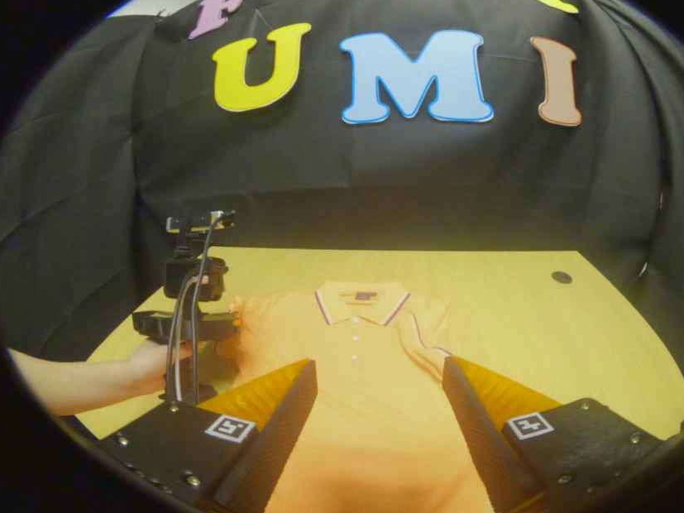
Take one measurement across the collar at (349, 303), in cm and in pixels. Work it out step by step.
Physical size ≈ 15.0 cm
Edge pixels: (317, 303), (403, 304)
Apparent size = √((403 - 317)² + (304 - 303)²) = 86 px
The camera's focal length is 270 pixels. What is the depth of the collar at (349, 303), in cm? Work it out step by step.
Depth = focal length · physical size / apparent size = 270 · 15.0 / 86 = 47.1 cm
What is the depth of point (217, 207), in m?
0.66
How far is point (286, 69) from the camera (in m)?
0.49
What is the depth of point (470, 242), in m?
0.65
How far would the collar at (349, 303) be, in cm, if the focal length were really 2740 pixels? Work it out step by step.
Depth = focal length · physical size / apparent size = 2740 · 15.0 / 86 = 477.9 cm
